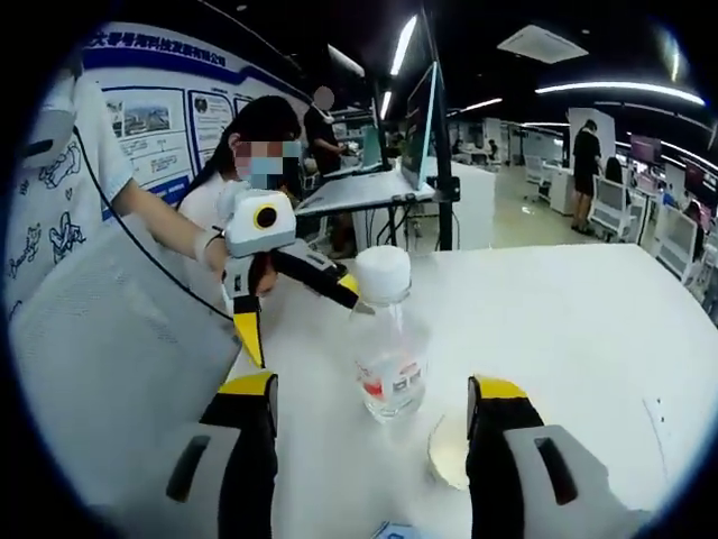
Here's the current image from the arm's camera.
The camera's distance to the point at x=355, y=468 comes out to 16.4 cm.
Looking through the camera, the point at x=540, y=297 is about 33.5 cm away.
The z-distance from the camera to the point at x=513, y=127 is 402.0 cm.
Along the camera's viewing axis, the point at x=484, y=340 is 28.3 cm out.
The estimated distance from the point at x=244, y=96 to the point at x=513, y=127 is 545.2 cm.
Ranking the point at x=244, y=96 and the point at x=259, y=224 by depth, the farther comes out as the point at x=244, y=96.
